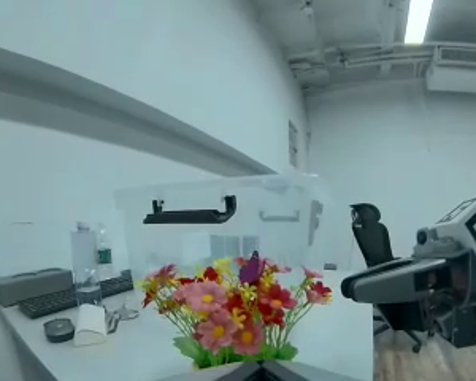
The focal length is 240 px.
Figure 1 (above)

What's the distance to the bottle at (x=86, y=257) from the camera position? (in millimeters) approx. 519 mm
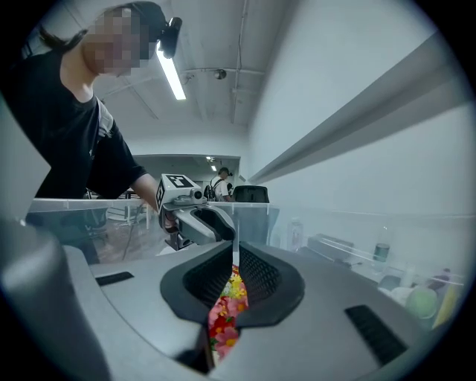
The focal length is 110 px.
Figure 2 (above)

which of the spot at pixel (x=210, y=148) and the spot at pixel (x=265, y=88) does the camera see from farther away the spot at pixel (x=210, y=148)
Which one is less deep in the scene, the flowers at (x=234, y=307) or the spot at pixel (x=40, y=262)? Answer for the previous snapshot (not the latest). the flowers at (x=234, y=307)
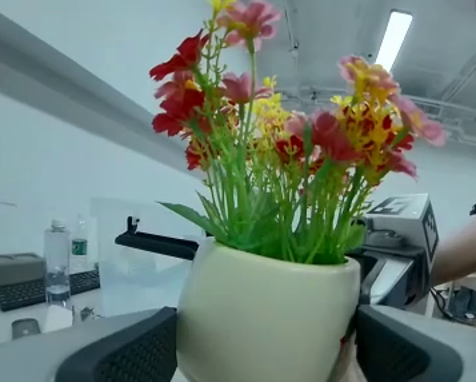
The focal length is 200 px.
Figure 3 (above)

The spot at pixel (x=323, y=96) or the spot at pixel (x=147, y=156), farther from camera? the spot at pixel (x=323, y=96)
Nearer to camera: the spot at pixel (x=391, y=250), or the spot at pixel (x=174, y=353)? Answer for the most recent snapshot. the spot at pixel (x=174, y=353)
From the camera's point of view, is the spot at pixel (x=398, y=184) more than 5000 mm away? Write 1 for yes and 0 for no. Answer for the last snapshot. 0
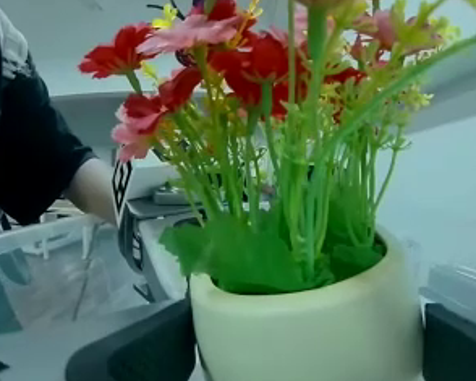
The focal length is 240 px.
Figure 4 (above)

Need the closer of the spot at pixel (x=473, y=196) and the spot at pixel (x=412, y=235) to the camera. the spot at pixel (x=473, y=196)
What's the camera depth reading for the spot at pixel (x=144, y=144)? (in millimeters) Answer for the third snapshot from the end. approx. 2734 mm
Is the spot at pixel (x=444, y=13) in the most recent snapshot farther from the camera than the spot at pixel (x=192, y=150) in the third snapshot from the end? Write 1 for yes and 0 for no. 0
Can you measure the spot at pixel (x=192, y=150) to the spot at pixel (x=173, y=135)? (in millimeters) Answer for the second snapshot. approx. 772 mm
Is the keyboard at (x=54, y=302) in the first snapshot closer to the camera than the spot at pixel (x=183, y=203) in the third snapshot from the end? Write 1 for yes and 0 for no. 0
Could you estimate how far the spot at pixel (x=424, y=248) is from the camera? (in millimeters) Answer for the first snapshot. approx. 229 mm
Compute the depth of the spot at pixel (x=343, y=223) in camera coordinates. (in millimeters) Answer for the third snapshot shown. approx. 96 mm
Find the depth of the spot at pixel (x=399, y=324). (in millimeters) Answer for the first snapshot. approx. 217 mm
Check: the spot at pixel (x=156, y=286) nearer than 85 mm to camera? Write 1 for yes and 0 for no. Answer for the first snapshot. 0
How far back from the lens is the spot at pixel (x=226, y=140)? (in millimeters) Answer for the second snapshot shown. approx. 2899 mm
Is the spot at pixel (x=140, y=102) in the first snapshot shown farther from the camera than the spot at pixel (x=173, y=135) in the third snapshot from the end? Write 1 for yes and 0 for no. 0
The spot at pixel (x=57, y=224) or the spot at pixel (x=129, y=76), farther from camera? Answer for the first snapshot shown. the spot at pixel (x=129, y=76)
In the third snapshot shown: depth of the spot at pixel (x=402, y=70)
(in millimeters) approx. 1956 mm
